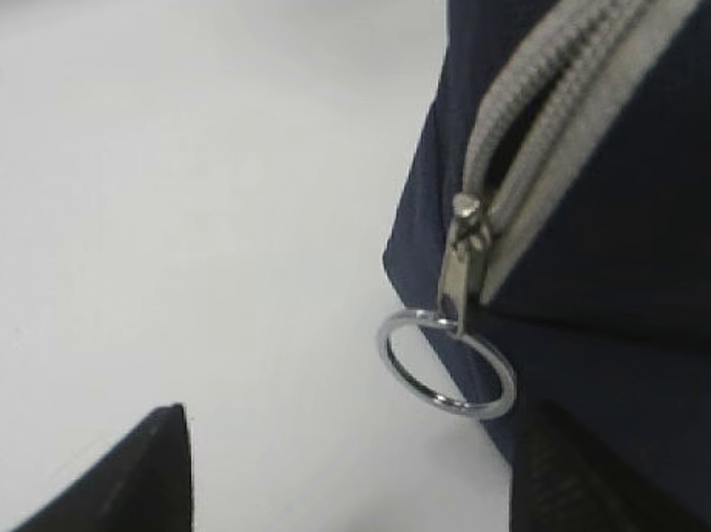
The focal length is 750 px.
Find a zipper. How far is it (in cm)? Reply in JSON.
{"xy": [599, 40], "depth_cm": 9.8}
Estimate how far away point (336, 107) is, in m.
0.329
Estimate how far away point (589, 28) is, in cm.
9.9
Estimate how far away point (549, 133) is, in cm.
10.8
